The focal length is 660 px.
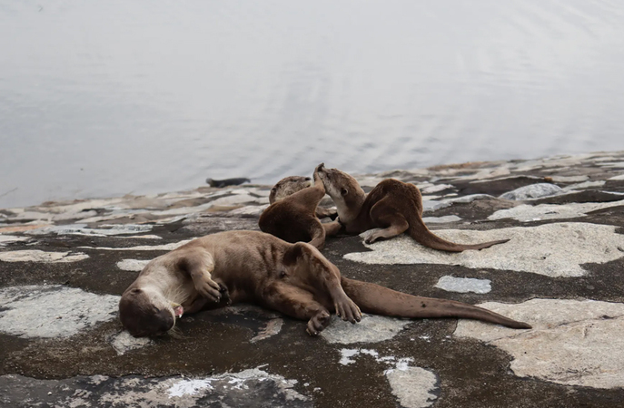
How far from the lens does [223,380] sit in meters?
2.52

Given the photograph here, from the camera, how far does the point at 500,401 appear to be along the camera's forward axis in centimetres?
226

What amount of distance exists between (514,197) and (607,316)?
11.9 feet

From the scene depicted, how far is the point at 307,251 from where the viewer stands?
3.38m

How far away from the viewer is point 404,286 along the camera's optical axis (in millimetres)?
3536

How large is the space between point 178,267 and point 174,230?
2.66 metres

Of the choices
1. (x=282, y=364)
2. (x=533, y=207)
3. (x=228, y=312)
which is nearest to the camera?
(x=282, y=364)

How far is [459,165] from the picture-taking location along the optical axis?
37.5 feet

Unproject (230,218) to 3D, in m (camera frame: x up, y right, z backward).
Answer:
(-0.15, -0.80, -6.47)

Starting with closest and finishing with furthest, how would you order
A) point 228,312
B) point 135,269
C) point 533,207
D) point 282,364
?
point 282,364 → point 228,312 → point 135,269 → point 533,207

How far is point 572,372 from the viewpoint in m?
2.43

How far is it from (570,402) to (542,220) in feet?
9.17

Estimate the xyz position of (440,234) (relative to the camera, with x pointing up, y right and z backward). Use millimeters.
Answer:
(-211, 895, -4592)

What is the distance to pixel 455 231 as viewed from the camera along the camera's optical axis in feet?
15.1

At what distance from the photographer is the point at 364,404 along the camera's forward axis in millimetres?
2301

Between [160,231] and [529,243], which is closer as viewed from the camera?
[529,243]

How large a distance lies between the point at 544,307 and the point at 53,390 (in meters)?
2.15

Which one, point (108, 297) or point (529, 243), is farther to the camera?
point (529, 243)

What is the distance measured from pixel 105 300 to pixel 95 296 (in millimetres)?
105

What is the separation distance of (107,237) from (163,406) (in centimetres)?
329

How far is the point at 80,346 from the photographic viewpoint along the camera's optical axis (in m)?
2.85

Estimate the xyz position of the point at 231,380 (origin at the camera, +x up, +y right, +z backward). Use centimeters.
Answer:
(-67, -31, -252)

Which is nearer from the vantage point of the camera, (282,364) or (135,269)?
(282,364)
